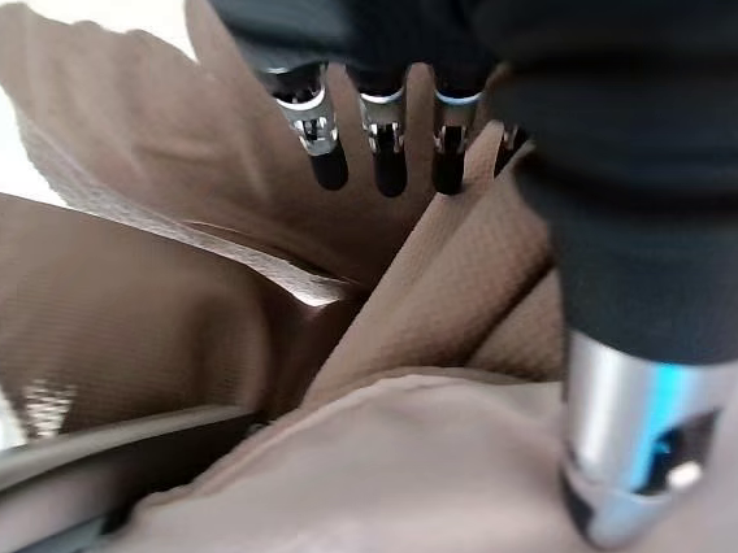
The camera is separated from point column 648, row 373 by 0.06 m.
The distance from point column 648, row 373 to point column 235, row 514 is 0.10 m.
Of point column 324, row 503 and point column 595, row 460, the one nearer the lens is point column 595, row 460.
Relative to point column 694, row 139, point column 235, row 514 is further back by 0.06 m.
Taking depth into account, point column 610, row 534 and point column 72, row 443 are 0.14 m apart.
